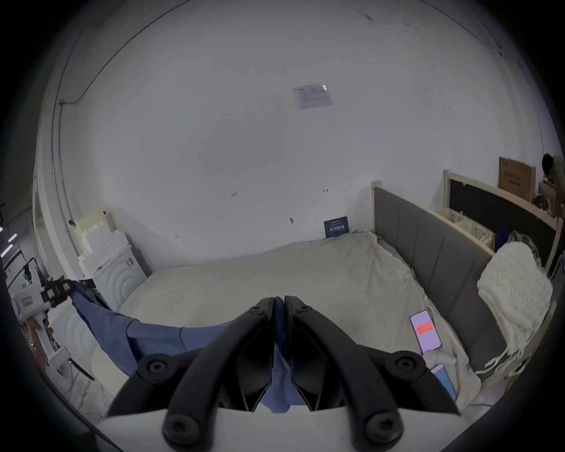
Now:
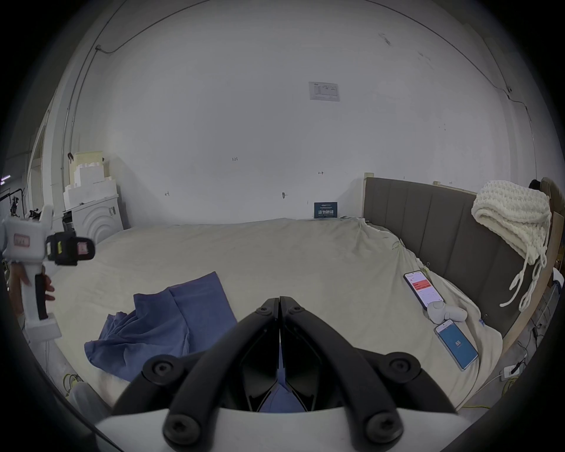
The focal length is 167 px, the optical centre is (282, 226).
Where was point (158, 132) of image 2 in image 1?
[149, 179]
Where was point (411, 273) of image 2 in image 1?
[417, 314]
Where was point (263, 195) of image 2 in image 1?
[271, 224]
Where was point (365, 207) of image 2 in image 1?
[376, 220]
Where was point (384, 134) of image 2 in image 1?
[386, 132]
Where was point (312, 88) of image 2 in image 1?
[298, 95]
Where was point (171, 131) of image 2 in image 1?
[162, 176]
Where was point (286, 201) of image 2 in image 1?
[295, 225]
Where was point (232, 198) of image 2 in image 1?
[242, 231]
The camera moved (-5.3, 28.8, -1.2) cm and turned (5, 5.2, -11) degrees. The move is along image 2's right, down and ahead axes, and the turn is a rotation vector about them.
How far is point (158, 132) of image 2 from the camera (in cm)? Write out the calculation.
Match in image 1: (149, 179)
Lens distortion: too large to triangulate
Depth ≈ 101.9 cm
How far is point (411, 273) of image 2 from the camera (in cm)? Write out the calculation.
Match in image 1: (417, 314)
Lens distortion: too large to triangulate
Depth ≈ 44.8 cm
